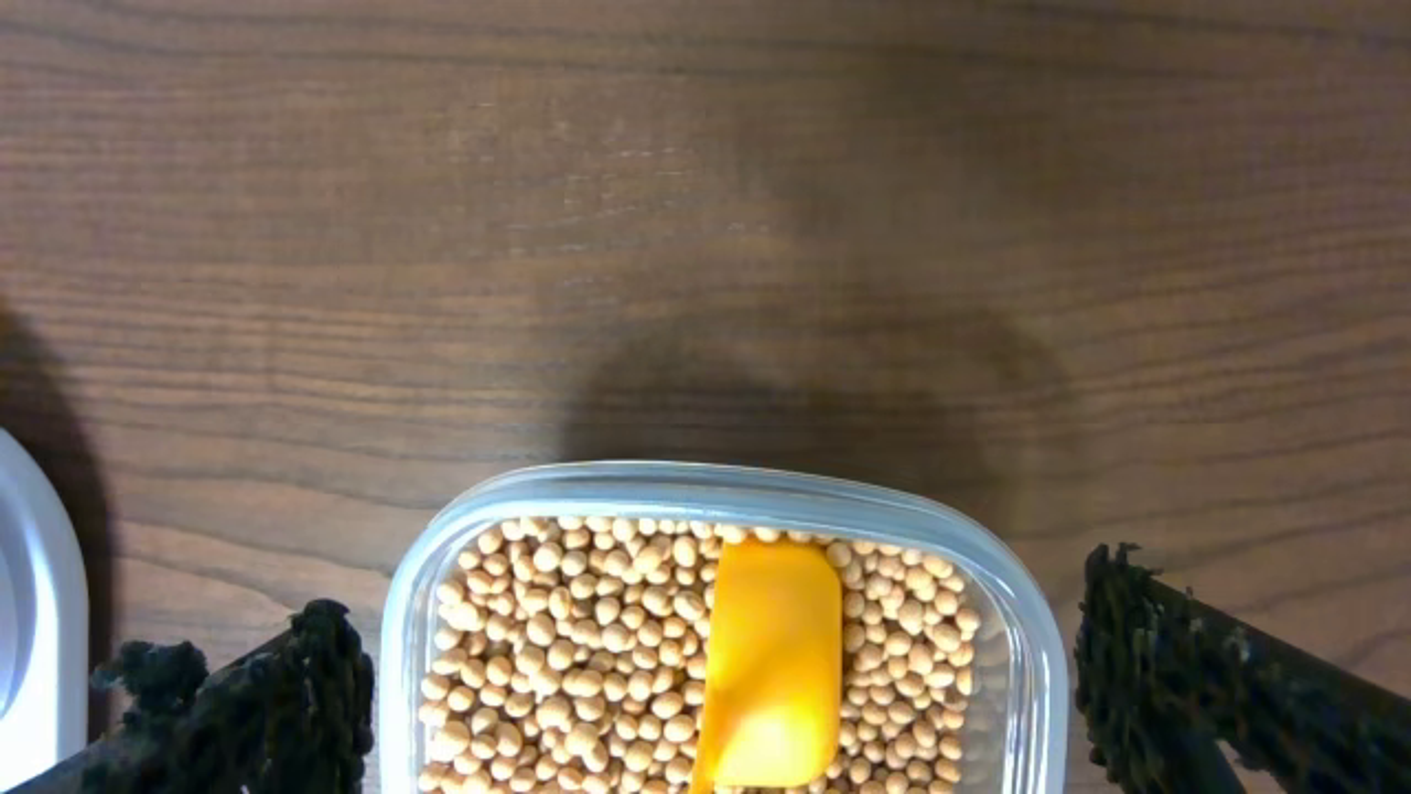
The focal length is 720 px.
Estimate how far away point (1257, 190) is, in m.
0.209
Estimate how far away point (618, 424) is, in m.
0.235
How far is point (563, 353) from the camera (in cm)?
23.5
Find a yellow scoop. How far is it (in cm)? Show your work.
Position in the image: (766, 748)
Edges: (707, 663), (839, 679)
Size in pixels = √((839 − 707)² + (679 − 663)²) = 133 px
Actual size ≈ 3.1 cm
Distance from the camera = focal length × actual size / size in pixels = 720 × 3.1 / 133 = 16.8 cm
